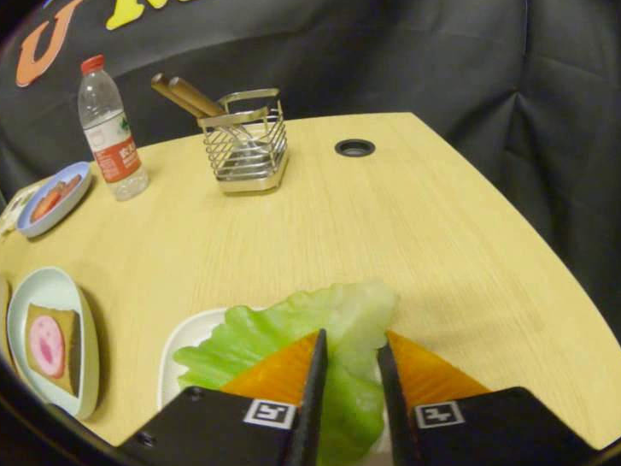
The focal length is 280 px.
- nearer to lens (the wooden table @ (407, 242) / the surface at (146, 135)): wooden table @ (407, 242)
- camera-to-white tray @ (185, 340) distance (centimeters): 16.9
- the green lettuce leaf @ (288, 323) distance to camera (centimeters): 16.0
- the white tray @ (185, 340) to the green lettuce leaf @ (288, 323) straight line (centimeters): 8.3
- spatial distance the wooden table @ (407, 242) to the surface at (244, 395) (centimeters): 19.7
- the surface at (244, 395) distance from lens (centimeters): 8.2
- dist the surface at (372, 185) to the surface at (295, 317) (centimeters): 20.4
